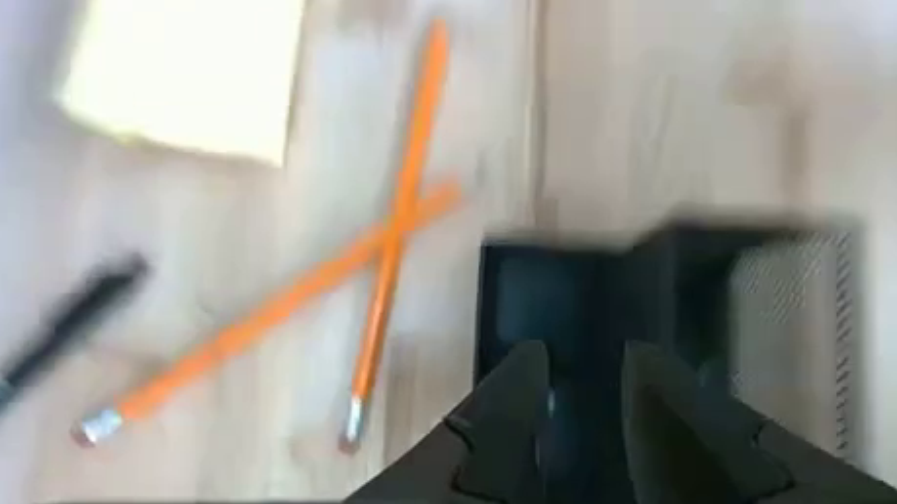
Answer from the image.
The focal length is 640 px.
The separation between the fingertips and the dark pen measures 234 mm.
